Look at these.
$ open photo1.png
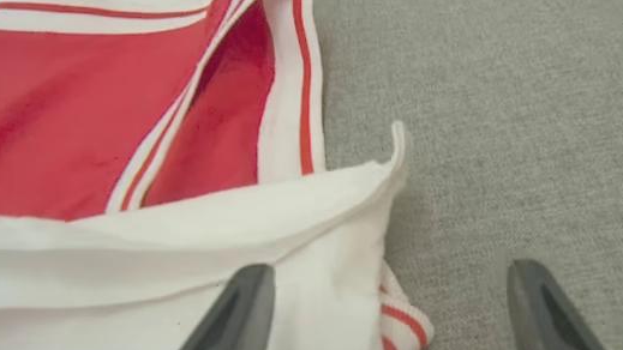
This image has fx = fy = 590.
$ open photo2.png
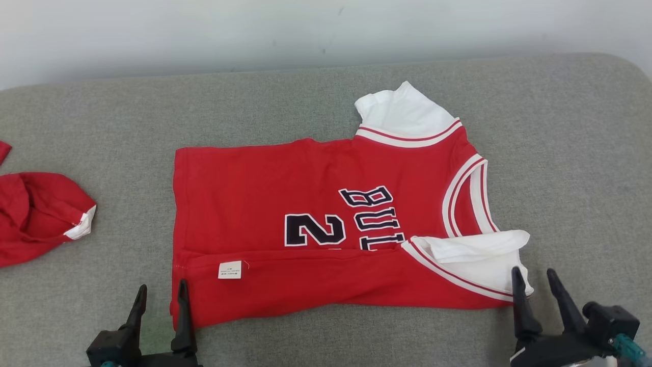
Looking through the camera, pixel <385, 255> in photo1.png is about 15.1 cm away.
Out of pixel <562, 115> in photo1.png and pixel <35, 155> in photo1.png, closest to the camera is pixel <562, 115> in photo1.png.
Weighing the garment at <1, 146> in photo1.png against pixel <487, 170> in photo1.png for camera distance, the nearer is pixel <487, 170> in photo1.png.
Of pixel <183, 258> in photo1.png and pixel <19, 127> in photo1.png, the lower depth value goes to pixel <183, 258> in photo1.png.
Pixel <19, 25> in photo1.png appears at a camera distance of 30.0 cm.
